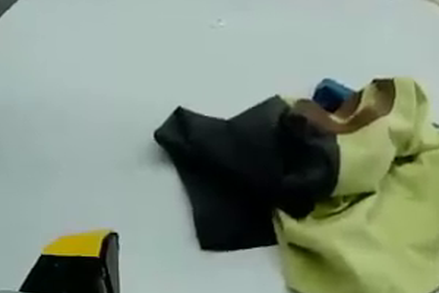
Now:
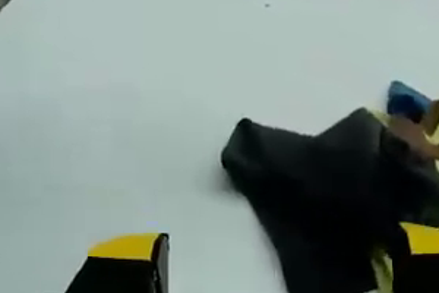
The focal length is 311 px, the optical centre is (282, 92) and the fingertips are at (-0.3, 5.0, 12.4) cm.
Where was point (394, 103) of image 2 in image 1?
[318, 95]
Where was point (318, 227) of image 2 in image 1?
[229, 189]
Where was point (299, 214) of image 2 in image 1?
[214, 178]
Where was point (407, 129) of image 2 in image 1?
[309, 109]
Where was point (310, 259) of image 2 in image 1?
[223, 215]
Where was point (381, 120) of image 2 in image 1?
[288, 102]
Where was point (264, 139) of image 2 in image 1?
[192, 122]
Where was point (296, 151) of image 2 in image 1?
[215, 129]
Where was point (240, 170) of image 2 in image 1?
[170, 144]
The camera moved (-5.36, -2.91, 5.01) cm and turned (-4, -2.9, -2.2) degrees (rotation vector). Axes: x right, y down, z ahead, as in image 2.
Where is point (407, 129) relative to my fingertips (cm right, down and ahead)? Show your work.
Match in image 1: (309, 109)
Lens distortion: too large to triangulate
Depth by eye: about 20.9 cm
Right of the camera: about 9.0 cm
Down from the camera: about 2.7 cm
From the fingertips = (right, down, depth) - fingertips = (9.0, 2.7, 20.9) - (-0.3, 5.0, 12.4) = (9.3, -2.3, 8.5) cm
Would the fingertips close on that exact spot? no
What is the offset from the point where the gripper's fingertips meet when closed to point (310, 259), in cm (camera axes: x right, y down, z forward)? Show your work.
Match in image 1: (223, 215)
Lens distortion: too large to triangulate
Depth by eye: about 16.7 cm
Right of the camera: about 1.7 cm
Down from the camera: about 10.0 cm
From the fingertips = (right, down, depth) - fingertips = (1.7, 10.0, 16.7) - (-0.3, 5.0, 12.4) = (2.0, 5.0, 4.3) cm
Would the fingertips close on that exact spot? no
